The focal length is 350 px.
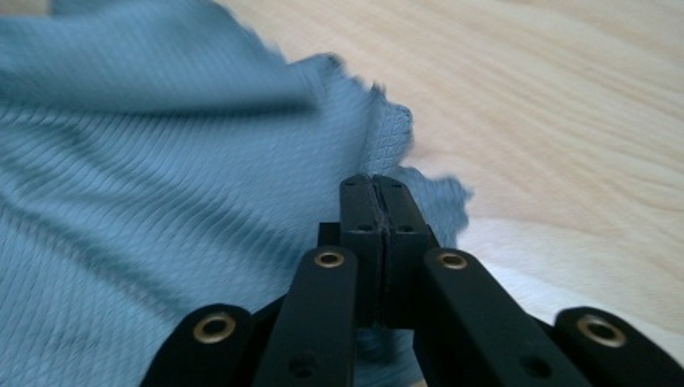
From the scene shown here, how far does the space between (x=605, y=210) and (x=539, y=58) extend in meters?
0.070

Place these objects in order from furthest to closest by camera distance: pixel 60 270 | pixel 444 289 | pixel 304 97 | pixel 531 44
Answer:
1. pixel 531 44
2. pixel 304 97
3. pixel 60 270
4. pixel 444 289

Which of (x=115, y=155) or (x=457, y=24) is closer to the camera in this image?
(x=115, y=155)

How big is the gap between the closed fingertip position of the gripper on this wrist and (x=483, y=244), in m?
0.040

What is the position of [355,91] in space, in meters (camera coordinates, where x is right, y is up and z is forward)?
(0.005, 0.035, 0.120)

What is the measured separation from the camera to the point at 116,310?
0.085 m

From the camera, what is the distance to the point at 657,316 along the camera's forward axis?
0.361ft

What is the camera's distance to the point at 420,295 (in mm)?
72

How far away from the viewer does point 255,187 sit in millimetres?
100

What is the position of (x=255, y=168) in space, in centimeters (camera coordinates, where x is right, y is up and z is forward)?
(-2.5, 0.7, 10.3)

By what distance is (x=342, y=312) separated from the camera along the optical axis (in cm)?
5.6

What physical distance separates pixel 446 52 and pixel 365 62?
3.6 cm

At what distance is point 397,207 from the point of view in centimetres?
8.3

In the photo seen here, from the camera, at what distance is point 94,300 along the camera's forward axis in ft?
0.282

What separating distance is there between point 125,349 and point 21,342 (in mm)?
24

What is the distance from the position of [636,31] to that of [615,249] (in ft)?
0.365

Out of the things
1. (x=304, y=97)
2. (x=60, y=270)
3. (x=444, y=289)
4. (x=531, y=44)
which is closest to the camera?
(x=444, y=289)

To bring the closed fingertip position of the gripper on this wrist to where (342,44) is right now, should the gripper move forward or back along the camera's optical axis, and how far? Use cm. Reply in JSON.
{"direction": "forward", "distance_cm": 3.6}

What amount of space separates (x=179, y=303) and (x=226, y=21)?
98 millimetres

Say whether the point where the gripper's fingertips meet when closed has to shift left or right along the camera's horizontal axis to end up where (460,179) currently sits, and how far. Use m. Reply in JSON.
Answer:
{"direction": "right", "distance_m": 0.034}

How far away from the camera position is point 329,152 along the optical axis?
10.7 cm

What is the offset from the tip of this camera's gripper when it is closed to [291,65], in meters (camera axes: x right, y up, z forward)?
(-0.026, 0.049, 0.004)

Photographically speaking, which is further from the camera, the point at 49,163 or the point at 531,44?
the point at 531,44

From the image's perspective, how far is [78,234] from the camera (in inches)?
3.55

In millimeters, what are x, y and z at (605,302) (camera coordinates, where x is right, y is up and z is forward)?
(84, -35, 111)

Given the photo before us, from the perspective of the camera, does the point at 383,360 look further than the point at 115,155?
No
